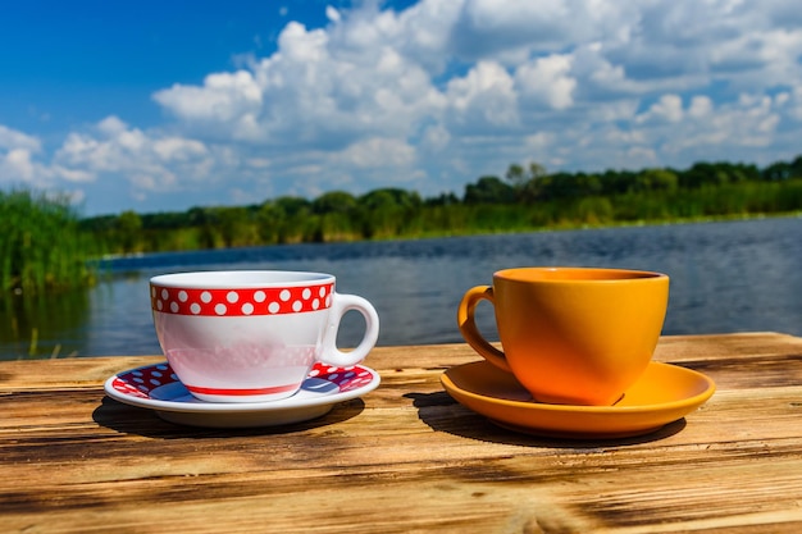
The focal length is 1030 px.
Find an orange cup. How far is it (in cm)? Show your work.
Pixel: (570, 329)
Edge pixels: (460, 327), (660, 329)
Size in pixels = sqrt((660 - 460)**2 + (329 - 327)**2) = 200 px
Actual size ~ 10.9 cm
Depth = focal length * actual size / size in pixels = 1030 * 10.9 / 200 = 56.1 cm
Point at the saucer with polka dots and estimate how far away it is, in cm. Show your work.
Pixel: (240, 415)
Edge pixels: (112, 397), (378, 384)
Size in pixels = sqrt((378 - 112)**2 + (397 - 384)**2) = 266 px
Actual size ~ 15.3 cm
Depth = focal length * actual size / size in pixels = 1030 * 15.3 / 266 = 59.2 cm
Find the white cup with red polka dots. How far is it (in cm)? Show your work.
Pixel: (253, 329)
Edge pixels: (158, 332), (378, 329)
Size in pixels = sqrt((378 - 158)**2 + (332 - 329)**2) = 220 px
Actual size ~ 12.2 cm
Depth = focal length * actual size / size in pixels = 1030 * 12.2 / 220 = 57.1 cm
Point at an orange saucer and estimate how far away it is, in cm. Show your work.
Pixel: (579, 420)
Edge pixels: (446, 389), (702, 402)
Size in pixels = sqrt((702 - 446)**2 + (402 - 389)**2) = 256 px
Actual size ~ 13.6 cm
Depth = focal length * actual size / size in pixels = 1030 * 13.6 / 256 = 54.7 cm
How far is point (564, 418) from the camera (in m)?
0.53
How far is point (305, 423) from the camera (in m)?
0.59
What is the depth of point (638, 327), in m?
0.56
